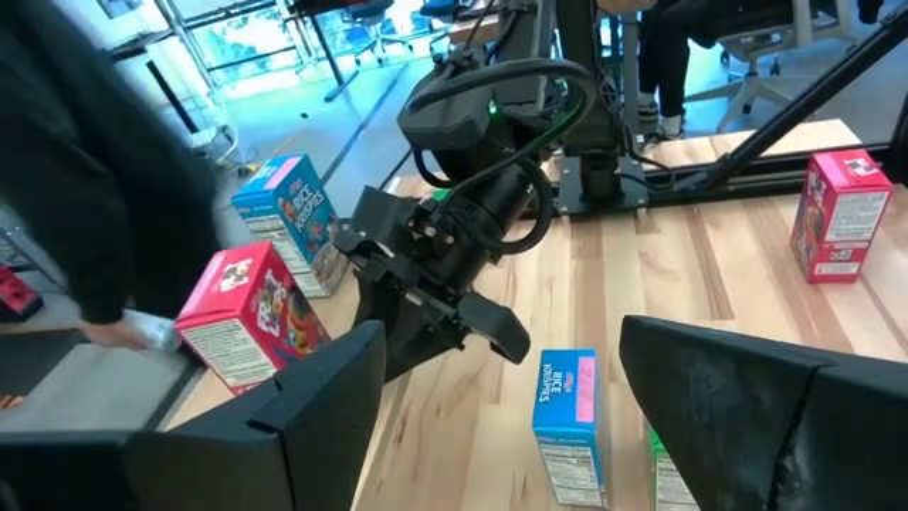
**am i left of the blue cereal box located at (x=281, y=203)
Yes or no?**
no

**Need depth of the blue cereal box located at (x=281, y=203) from the camera.**
About 42.1cm.

**How far do the fingertips need to slide left or right to match up with the green box located at (x=663, y=484)?**
15.0cm right or so.

**how much further does the gripper need to advance to be level with the green box located at (x=663, y=484)**
About 17.9cm, forward only.

